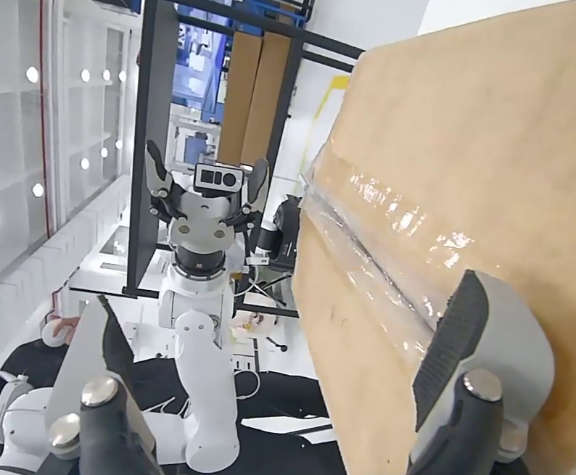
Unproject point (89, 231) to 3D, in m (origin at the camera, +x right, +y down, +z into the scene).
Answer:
(-2.813, -0.060, 5.051)

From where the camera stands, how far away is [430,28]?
534 mm

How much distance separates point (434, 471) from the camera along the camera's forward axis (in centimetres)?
5.9

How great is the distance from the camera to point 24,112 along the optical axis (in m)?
4.382

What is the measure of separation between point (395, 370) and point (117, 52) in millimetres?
6403

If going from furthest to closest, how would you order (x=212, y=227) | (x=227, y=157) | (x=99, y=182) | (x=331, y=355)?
(x=99, y=182) > (x=227, y=157) > (x=212, y=227) > (x=331, y=355)

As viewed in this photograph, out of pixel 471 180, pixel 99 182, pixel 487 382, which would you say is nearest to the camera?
pixel 487 382

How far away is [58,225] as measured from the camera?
499.1 centimetres

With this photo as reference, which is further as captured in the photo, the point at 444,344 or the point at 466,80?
the point at 466,80

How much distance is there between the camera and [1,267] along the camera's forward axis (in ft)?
14.021

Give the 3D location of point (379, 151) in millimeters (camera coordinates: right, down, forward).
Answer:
(60, -56, 233)

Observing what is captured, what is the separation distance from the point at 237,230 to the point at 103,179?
6155mm

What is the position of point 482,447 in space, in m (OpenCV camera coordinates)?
(0.036, 0.039, 0.061)

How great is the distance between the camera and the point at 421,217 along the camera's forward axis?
0.173m

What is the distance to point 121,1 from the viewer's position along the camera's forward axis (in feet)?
11.938

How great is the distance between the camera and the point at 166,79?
0.975 m

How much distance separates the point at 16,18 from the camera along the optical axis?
401.4 cm

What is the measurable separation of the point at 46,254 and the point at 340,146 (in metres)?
5.101

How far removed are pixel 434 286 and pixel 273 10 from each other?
4278 millimetres

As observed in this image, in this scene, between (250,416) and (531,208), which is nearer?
(531,208)

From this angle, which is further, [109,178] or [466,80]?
[109,178]

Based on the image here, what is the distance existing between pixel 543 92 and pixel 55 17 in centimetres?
564.2

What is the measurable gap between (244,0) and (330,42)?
11.592 ft
